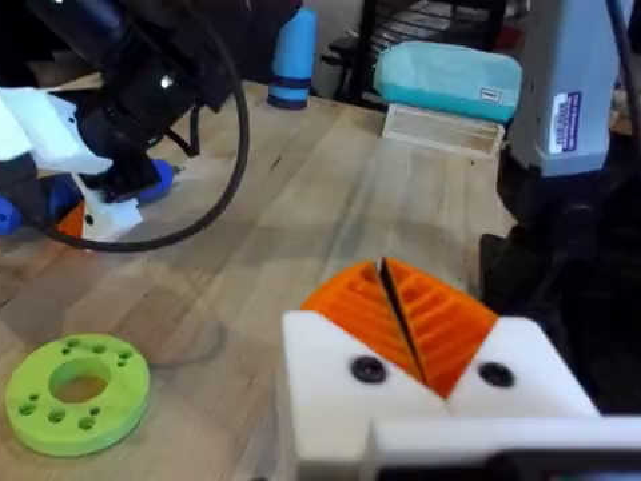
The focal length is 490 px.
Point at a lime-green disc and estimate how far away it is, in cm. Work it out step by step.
Location: (62, 428)
Edge pixels: (6, 395), (147, 395)
Size in pixels = 147 − 6 = 141 px
True size ≈ 8.7 cm
Depth = focal length × true size / size in pixels = 490 × 8.7 / 141 = 30.2 cm
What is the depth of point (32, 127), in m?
0.322
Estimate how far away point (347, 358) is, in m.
0.119
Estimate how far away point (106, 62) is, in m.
0.356
